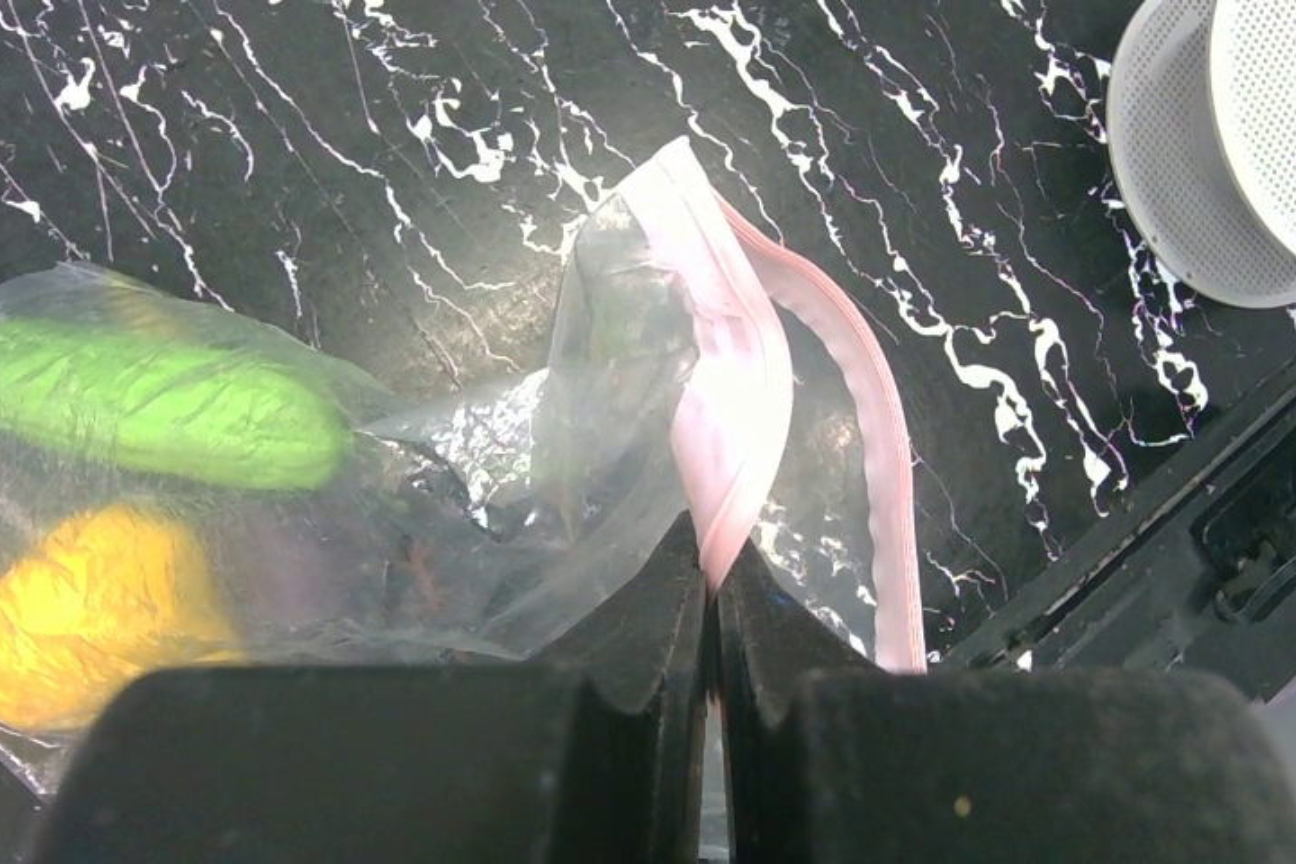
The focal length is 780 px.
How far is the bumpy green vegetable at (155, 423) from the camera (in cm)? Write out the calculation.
Physical size ≈ 4.5 cm
Edges: (148, 470), (169, 344)
Size in pixels = √((169 − 148)² + (470 − 344)²) = 128 px
Distance = focal length × physical size / size in pixels = 780 × 4.5 / 128 = 27.4 cm
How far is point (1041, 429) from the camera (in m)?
0.409
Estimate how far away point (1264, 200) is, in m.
0.363
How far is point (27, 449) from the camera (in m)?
0.256
